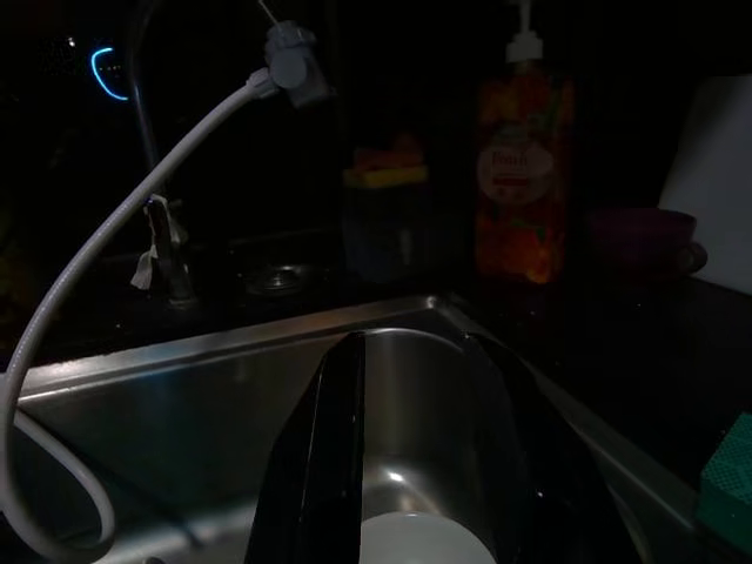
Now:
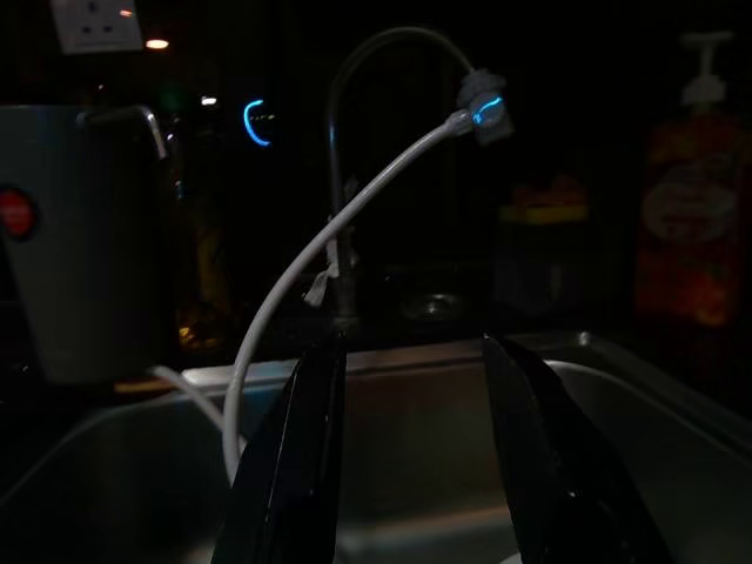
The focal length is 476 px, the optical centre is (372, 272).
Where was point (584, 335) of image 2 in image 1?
[430, 299]
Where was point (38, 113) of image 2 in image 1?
out of view
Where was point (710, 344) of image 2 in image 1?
[535, 302]
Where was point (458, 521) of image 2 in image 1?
hidden
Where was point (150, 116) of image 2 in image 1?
out of view
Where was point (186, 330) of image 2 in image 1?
out of view
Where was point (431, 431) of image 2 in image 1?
[277, 410]
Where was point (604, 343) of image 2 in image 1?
[447, 306]
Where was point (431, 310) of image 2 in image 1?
[277, 284]
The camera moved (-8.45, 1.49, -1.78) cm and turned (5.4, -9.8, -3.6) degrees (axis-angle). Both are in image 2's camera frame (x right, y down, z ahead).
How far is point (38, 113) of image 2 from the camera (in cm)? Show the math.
In image 1: out of view, so can't triangulate
Estimated depth: about 36.6 cm
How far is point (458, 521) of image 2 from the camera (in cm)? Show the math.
In image 1: hidden, so can't triangulate
Estimated depth: about 48.2 cm
